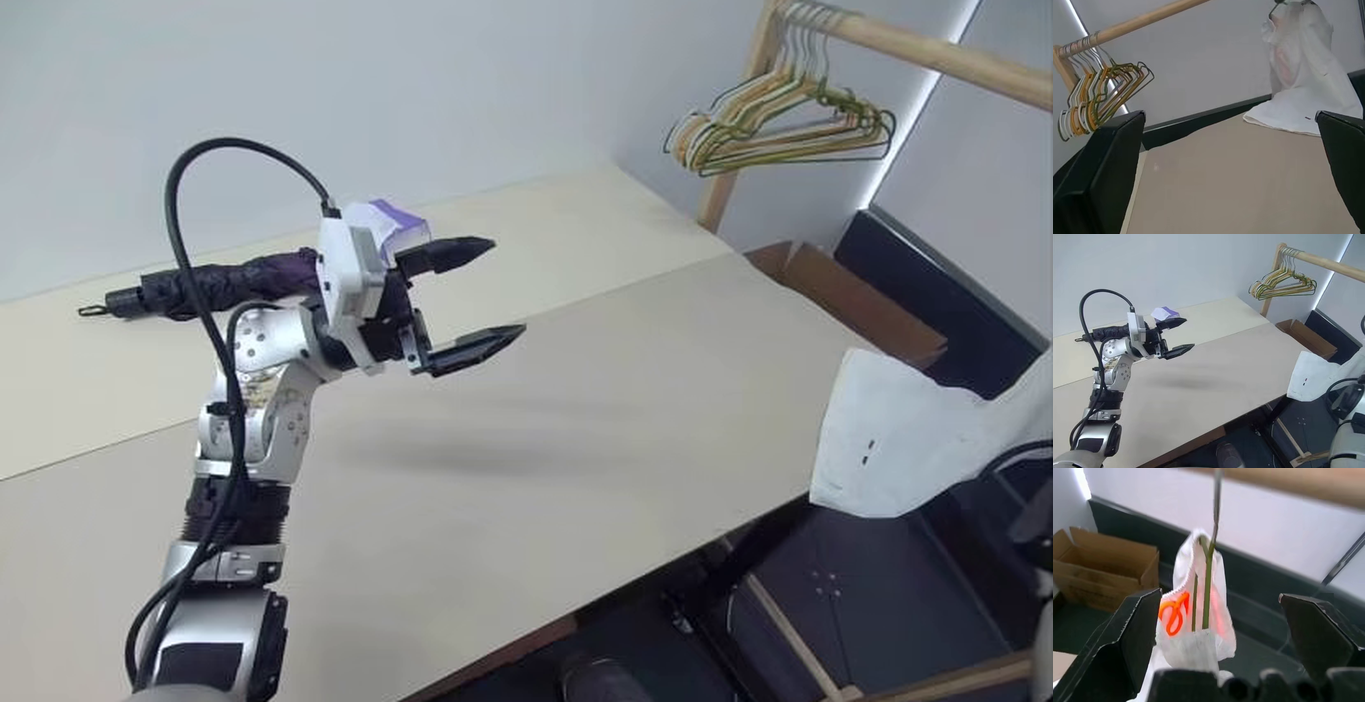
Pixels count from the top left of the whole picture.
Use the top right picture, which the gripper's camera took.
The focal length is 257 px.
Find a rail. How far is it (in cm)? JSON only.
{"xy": [1180, 6], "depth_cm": 62.2}
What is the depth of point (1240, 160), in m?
0.480
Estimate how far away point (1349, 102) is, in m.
0.477
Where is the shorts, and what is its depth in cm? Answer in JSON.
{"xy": [1301, 73], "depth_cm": 54.9}
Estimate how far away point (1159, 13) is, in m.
0.623
